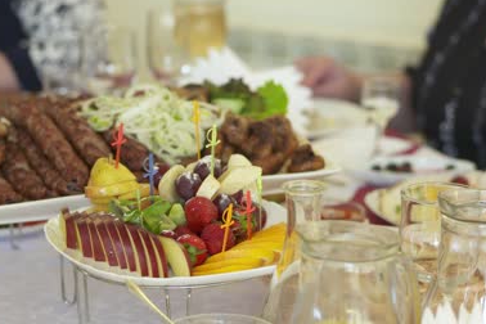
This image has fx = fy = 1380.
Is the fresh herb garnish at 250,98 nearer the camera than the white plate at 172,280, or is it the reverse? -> the white plate
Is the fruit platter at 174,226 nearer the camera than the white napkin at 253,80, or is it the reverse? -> the fruit platter
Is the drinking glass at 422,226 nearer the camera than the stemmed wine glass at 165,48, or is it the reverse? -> the drinking glass
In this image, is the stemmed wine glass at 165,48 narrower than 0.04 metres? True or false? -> false
